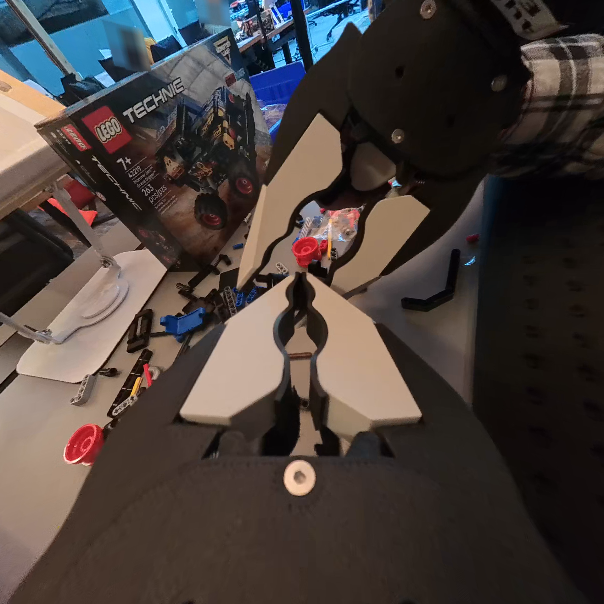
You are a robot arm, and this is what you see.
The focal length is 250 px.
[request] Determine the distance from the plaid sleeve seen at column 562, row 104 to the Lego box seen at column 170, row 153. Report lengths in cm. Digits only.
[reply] 33.5
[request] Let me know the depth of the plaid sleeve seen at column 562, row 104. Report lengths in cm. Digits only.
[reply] 14.7
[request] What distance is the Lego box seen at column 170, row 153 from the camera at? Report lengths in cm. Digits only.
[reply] 28.6
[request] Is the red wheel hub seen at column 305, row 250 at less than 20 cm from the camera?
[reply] no
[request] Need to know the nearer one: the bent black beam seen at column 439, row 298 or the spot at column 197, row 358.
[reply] spot at column 197, row 358
